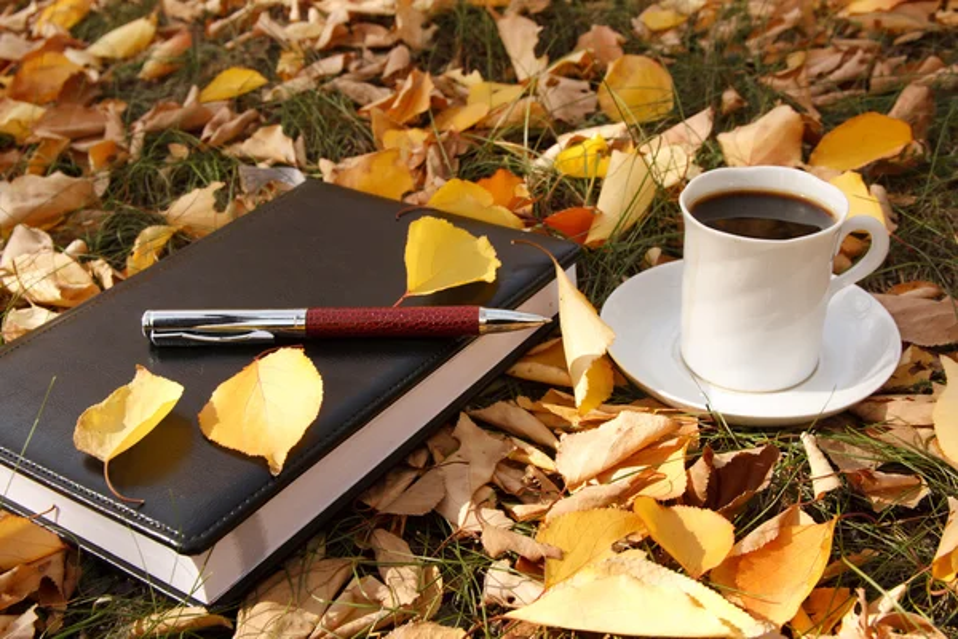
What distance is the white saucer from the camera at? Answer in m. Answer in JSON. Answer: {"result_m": 0.550}
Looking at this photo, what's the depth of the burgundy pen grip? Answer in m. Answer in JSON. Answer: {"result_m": 0.535}
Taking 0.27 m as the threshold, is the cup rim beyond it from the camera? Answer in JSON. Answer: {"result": true}
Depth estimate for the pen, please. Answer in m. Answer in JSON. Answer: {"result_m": 0.535}
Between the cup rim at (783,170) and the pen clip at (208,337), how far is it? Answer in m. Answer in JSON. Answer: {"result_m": 0.215}
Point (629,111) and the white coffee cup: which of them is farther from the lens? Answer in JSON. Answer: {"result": "point (629,111)"}
